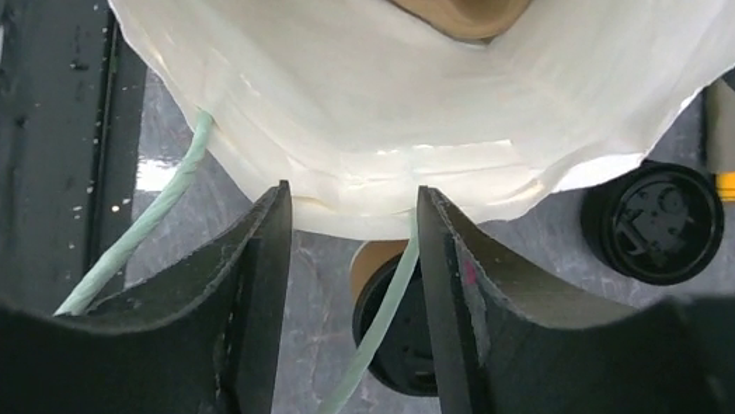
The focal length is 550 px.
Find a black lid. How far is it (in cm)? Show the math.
Pixel: (654, 223)
Edges: (598, 255), (717, 195)
Span in pixels = √((717 - 598)² + (255 - 195)²) = 133 px
Real span ≈ 9.5 cm
Depth = focal length × real span / span in pixels = 550 × 9.5 / 133 = 39.3 cm
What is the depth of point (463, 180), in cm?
18.0
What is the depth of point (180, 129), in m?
0.369
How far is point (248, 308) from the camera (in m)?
0.095
